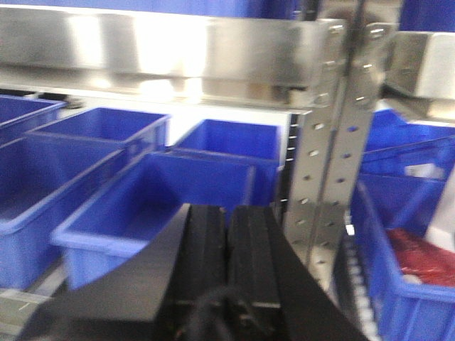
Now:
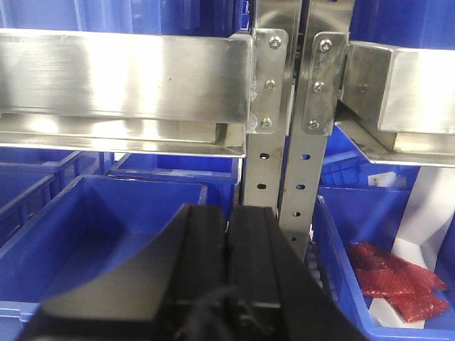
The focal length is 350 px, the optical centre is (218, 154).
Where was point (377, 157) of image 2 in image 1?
[414, 120]
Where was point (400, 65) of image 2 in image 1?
[435, 46]
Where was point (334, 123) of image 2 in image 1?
[379, 100]
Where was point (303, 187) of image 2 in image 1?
[349, 156]
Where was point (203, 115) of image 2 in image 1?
[282, 80]
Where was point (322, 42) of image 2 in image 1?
[373, 31]
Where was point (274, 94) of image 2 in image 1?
[330, 73]
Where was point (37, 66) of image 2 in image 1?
[168, 41]
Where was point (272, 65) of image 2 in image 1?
[331, 49]
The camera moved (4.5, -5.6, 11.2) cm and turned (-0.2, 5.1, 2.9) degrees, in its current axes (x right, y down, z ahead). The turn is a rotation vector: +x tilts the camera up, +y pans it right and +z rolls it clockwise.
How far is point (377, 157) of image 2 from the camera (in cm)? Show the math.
In image 1: (414, 120)
Lens distortion: small
With the camera's turn undone = (414, 120) rotated by (0.2, -5.1, -2.9) degrees = (373, 112)
Shift in y = 112 - 157 = -45 px
Pixels from centre = 112 - 154 = -42 px
Depth = (focal length * move down - pixels from centre * move ahead) / shift = (350 * (-5.6) - (-42) * 11.2) / (-45) = (-1960 - (-470.4)) / (-45) = -1489.6 / (-45) = 33.1 cm
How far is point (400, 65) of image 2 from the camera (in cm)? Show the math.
In image 1: (435, 46)
Lens distortion: small
With the camera's turn undone = (435, 46) rotated by (0.2, -5.1, -2.9) degrees = (389, 40)
Shift in y = 40 - 65 = -25 px
Pixels from centre = 40 - 154 = -114 px
Depth = (focal length * move down - pixels from centre * move ahead) / shift = (350 * (-5.6) - (-114) * 11.2) / (-25) = (-1960 - (-1276.8)) / (-25) = -683.2 / (-25) = 27.3 cm
